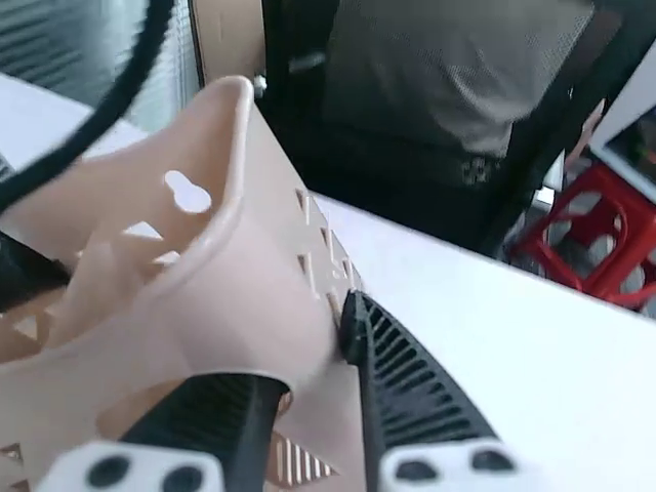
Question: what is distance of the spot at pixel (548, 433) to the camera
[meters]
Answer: 0.330 m.

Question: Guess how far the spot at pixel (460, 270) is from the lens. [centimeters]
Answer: Maybe 41.9 cm.

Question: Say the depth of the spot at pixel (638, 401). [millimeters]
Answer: I'd estimate 355 mm.

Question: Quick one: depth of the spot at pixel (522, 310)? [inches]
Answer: I'd say 15.7 in.

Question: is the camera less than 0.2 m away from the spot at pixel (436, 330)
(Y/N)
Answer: N

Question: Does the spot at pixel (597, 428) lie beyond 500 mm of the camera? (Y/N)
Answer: N

